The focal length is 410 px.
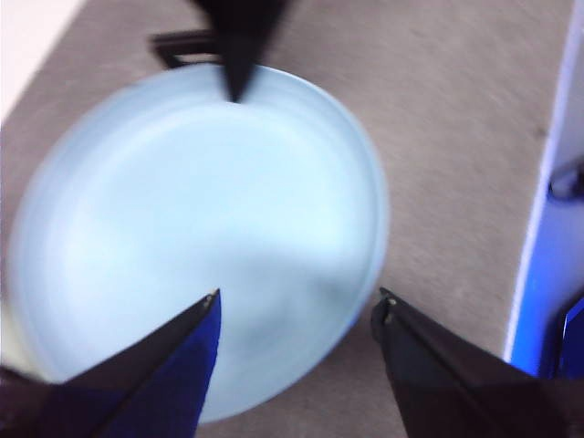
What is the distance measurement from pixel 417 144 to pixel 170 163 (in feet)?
0.634

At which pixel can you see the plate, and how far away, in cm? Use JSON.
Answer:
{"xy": [202, 229], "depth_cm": 24.5}

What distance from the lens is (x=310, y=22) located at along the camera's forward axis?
1.508 ft

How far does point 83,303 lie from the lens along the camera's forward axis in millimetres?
232

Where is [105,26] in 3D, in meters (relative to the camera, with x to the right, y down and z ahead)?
(-0.303, -0.304, 0.653)

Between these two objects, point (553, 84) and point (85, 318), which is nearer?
point (85, 318)

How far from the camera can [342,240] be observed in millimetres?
274

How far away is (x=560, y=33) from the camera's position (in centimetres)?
32.8

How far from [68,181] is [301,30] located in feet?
1.025

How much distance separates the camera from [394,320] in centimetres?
11.0

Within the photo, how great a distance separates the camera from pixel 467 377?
3.12 inches

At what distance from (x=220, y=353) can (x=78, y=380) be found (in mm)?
176

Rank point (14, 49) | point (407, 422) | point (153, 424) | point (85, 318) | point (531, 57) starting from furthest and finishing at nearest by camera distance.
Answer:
point (14, 49)
point (531, 57)
point (85, 318)
point (407, 422)
point (153, 424)

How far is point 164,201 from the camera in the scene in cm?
25.2

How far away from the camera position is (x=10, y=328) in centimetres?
31.1

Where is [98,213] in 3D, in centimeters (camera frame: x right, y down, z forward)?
(-12.1, -0.3, 25.2)

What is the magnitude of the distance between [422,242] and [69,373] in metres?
0.232

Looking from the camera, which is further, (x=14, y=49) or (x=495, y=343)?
(x=14, y=49)
